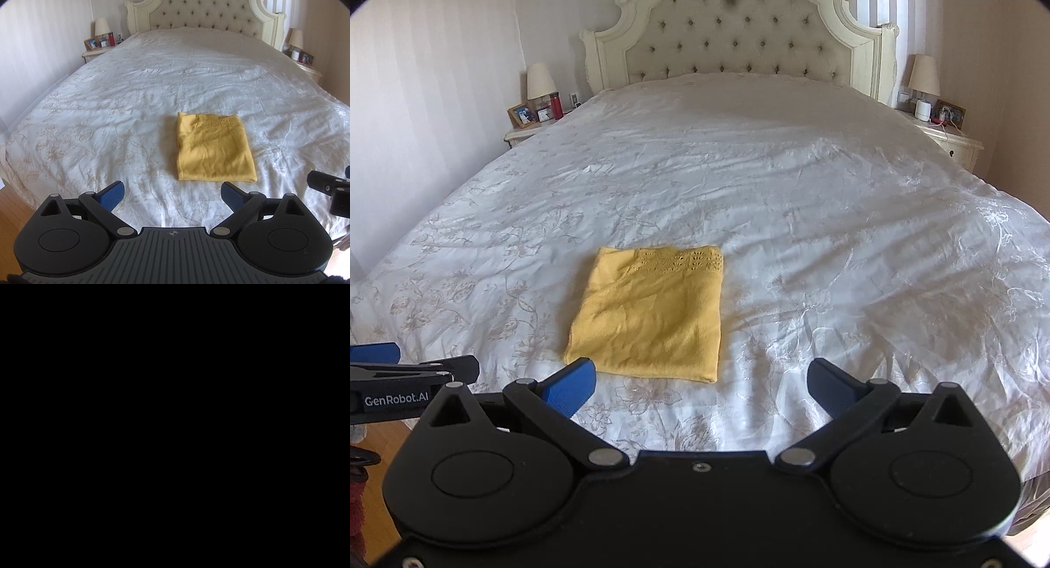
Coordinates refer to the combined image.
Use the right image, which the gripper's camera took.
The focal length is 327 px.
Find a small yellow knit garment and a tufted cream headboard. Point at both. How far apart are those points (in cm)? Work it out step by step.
Small yellow knit garment: pixel (652, 313), depth ≈ 44.8 cm
Tufted cream headboard: pixel (743, 48), depth ≈ 140.6 cm
Offset in the image plane ≈ 137.6 cm
Depth offset = 140.6 - 44.8 = 95.8 cm
Distance = √(offset in the image plane² + depth offset²) = √(137.6² + 95.8²) = 167.7 cm
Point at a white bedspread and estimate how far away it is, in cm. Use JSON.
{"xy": [852, 244], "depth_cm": 51.9}
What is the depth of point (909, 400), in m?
0.077
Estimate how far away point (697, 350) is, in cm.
39.3
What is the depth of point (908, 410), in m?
0.076
